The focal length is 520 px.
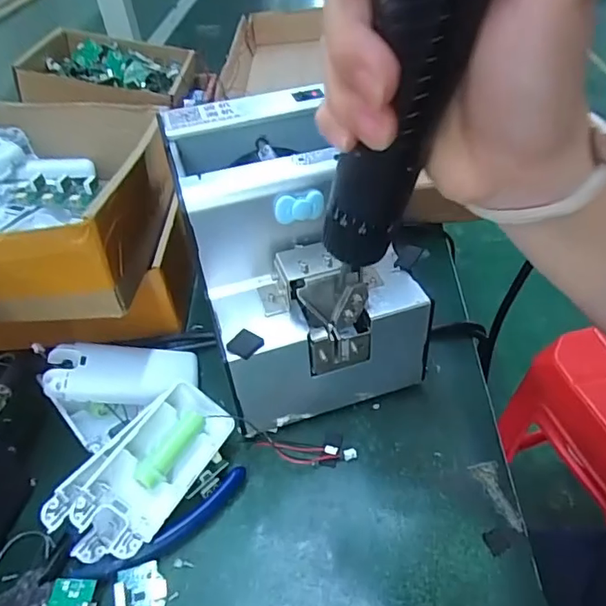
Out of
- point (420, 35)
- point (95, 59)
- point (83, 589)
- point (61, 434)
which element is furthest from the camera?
point (95, 59)

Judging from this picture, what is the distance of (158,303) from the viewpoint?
39.1cm

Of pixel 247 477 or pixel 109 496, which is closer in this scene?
pixel 109 496

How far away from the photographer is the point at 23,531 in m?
0.298

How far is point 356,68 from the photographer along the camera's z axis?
0.570 ft

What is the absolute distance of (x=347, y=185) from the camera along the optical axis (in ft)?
0.718

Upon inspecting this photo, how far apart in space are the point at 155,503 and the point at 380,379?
0.153 meters

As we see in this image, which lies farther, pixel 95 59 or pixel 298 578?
pixel 95 59

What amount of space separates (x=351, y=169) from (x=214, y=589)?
0.223m

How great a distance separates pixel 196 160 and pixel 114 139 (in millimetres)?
147

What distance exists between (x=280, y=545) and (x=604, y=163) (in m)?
0.244

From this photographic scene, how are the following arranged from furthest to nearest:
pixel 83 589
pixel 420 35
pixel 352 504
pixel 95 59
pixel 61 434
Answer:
pixel 95 59, pixel 61 434, pixel 352 504, pixel 83 589, pixel 420 35

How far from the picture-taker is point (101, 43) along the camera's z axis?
1.939 ft

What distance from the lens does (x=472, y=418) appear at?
0.336 meters

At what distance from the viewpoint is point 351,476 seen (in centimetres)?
31.2

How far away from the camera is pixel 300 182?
29.3 centimetres

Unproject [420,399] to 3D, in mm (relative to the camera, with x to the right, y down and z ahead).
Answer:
(79, 65, 350)

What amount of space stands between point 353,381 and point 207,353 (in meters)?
0.118

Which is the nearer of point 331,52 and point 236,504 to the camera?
point 331,52

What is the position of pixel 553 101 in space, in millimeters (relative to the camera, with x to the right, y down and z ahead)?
(82, -66, 168)

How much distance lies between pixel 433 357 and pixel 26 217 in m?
0.301

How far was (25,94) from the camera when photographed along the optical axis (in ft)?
1.785

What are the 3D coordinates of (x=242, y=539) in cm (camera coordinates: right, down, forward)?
(-3.4, 13.2, 29.1)
